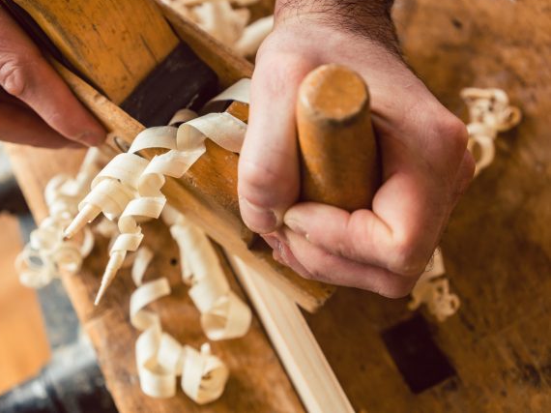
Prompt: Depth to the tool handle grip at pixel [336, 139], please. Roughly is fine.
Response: Its depth is about 39 centimeters.

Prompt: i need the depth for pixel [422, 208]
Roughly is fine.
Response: Looks like 42 centimeters.

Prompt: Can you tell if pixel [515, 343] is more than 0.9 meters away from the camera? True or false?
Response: False

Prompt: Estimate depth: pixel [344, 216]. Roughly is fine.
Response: Estimated at 43 centimeters.

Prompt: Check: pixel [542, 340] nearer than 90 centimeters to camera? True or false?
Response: True

